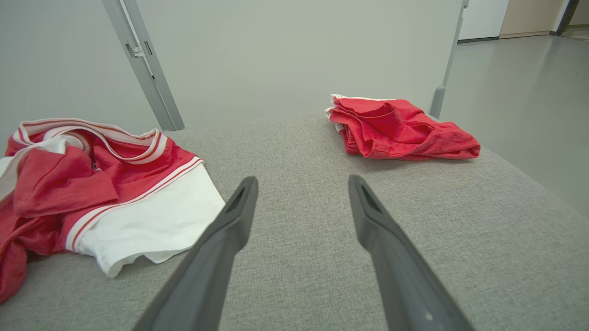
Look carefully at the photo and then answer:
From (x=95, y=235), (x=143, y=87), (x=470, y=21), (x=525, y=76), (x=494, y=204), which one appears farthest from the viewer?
(x=470, y=21)

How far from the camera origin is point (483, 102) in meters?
1.754

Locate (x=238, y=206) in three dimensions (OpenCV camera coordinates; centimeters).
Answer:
(-2.1, 1.6, 9.0)

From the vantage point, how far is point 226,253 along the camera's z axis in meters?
0.074

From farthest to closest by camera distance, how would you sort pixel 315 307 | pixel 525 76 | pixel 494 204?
pixel 525 76, pixel 494 204, pixel 315 307

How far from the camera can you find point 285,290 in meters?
0.170

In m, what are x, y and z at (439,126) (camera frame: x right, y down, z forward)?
(0.178, -0.047, 0.271)

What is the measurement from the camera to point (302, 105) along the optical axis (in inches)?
31.31

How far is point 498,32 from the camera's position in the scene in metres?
2.934

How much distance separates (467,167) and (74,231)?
1.361 feet

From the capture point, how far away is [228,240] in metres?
0.077

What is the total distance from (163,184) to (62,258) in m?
0.110

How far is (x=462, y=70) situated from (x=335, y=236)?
9.633 ft

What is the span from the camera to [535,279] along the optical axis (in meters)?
0.163

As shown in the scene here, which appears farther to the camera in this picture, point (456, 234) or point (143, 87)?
point (143, 87)

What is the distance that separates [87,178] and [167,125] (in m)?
0.574

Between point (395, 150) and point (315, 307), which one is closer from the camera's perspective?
point (315, 307)

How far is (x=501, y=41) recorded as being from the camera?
3.028 m

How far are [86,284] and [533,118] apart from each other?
216.7cm

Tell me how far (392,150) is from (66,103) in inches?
35.32

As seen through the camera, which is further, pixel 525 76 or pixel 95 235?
pixel 525 76

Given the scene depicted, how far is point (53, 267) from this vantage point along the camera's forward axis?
0.642 ft

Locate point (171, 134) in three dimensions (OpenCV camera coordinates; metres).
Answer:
(-0.228, -0.059, 0.428)
